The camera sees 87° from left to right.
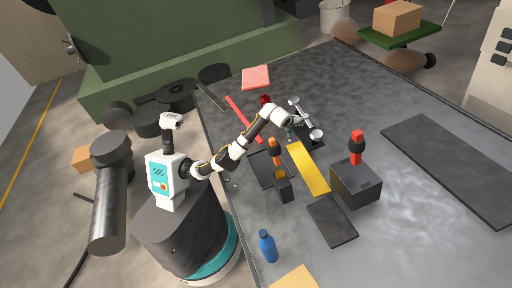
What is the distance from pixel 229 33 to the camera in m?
3.87

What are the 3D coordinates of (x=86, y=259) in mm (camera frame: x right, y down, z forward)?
(-1434, 977, 2266)

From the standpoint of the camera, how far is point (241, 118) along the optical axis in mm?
1775

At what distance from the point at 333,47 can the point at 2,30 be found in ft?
19.36

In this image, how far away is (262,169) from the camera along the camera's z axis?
1436mm

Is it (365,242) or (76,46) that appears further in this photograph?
(76,46)

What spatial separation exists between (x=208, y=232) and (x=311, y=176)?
0.85m

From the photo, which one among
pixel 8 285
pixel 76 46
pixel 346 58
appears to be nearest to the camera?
pixel 346 58

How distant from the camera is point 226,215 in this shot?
201.1 centimetres

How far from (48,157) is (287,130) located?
142.39 inches

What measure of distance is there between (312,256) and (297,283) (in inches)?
4.74

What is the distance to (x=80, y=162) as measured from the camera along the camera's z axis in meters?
3.00

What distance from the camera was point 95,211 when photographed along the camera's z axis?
7.121 ft

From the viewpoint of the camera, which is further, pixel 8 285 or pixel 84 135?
pixel 84 135

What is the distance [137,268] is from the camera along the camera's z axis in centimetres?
211.0

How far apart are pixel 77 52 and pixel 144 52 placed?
0.77 m

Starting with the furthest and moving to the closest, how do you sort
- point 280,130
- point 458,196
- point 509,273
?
point 280,130
point 458,196
point 509,273

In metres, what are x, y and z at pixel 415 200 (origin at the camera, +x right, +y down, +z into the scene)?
(0.677, 0.240, 1.137)

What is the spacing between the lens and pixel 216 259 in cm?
177.8

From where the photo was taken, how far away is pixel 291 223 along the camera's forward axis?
1180 mm

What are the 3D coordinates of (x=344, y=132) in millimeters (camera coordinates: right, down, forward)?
(499, -65, 1511)

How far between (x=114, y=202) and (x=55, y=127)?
2.67 m

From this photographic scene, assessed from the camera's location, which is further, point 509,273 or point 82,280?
point 82,280
